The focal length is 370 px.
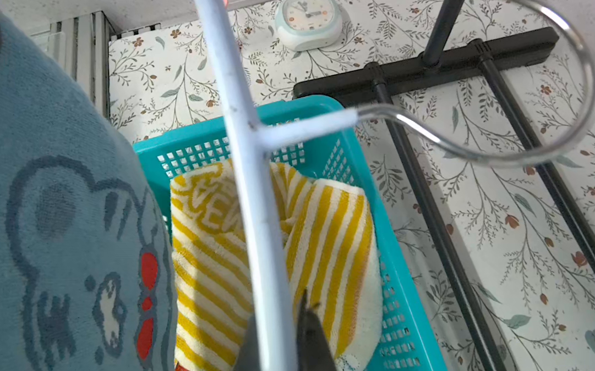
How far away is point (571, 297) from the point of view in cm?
43.4

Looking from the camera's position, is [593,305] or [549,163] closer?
[593,305]

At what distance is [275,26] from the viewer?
58.8 cm

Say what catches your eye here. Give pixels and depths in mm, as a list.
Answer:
- worktop [592,288]: 436 mm

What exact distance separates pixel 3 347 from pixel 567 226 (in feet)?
1.756

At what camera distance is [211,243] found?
0.403 meters

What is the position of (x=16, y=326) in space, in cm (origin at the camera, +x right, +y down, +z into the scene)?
(-7.9, 3.6, 10.8)

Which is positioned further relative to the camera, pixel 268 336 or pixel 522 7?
pixel 522 7

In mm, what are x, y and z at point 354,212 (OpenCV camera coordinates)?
(53, 21, 356)

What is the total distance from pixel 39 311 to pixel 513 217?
48.8 centimetres

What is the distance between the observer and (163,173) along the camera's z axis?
42.8cm

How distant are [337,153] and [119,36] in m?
0.463

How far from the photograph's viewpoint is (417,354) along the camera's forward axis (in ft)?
1.091

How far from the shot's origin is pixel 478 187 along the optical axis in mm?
482

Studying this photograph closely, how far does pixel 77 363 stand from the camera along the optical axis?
13.0 cm

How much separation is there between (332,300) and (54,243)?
268mm

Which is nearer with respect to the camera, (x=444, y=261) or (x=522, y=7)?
(x=444, y=261)

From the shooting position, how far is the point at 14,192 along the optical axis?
110 millimetres
